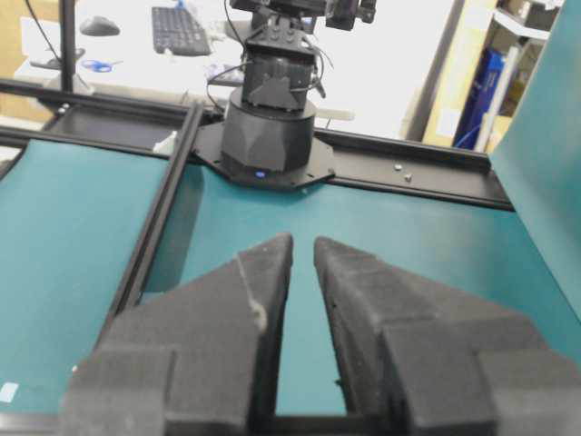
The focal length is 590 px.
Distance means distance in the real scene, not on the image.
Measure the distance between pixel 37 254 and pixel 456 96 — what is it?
2088 mm

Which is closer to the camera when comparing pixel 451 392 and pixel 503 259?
pixel 451 392

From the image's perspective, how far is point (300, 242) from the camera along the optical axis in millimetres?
701

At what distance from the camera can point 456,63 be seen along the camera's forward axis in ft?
7.59

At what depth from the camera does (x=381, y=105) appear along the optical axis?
2359 mm

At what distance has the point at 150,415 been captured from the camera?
2.62 inches

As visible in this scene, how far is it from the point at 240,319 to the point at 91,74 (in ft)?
4.76

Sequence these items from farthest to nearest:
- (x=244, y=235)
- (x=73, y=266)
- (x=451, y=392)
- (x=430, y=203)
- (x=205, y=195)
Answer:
(x=430, y=203) > (x=205, y=195) > (x=244, y=235) > (x=73, y=266) > (x=451, y=392)

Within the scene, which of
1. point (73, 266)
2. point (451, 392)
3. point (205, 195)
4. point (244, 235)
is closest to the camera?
point (451, 392)

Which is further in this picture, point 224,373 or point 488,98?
point 488,98

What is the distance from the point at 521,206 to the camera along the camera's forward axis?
84.7 cm

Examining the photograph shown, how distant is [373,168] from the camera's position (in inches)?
36.06

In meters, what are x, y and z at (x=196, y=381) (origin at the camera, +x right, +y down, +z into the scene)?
(-0.011, 0.018, 0.071)

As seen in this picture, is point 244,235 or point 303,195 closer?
point 244,235

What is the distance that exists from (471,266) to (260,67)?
1.166ft

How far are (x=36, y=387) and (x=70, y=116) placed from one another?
54.2 centimetres

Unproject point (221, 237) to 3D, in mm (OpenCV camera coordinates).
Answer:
(-75, 12, 682)

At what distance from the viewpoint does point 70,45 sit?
980mm

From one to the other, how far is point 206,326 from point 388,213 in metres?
0.73

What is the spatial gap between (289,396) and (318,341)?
0.08 metres

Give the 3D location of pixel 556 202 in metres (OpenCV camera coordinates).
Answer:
(0.343, -0.032, 0.749)

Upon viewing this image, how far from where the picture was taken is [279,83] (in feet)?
2.42

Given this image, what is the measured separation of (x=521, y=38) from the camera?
83.94 inches
